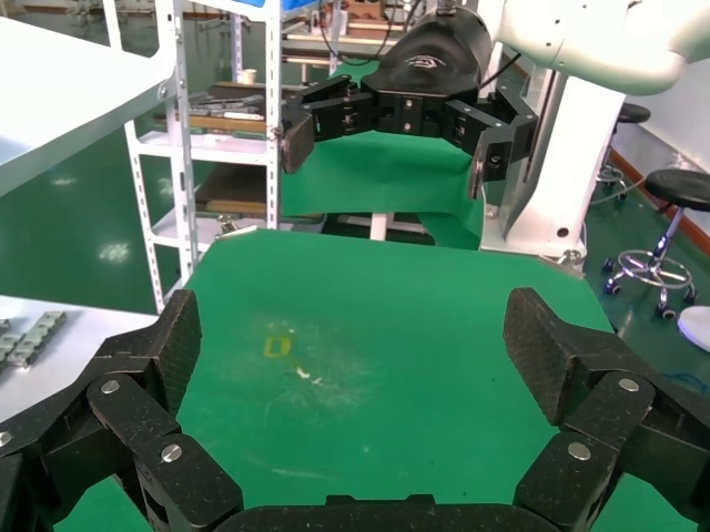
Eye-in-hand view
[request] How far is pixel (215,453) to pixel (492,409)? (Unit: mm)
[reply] 285
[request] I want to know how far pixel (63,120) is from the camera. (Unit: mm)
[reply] 408
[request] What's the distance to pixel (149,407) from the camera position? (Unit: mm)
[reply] 96
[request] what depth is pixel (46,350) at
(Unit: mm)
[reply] 618
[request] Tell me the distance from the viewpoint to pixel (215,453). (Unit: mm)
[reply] 430
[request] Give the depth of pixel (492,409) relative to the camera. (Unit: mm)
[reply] 516
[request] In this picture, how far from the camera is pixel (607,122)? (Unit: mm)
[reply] 1550
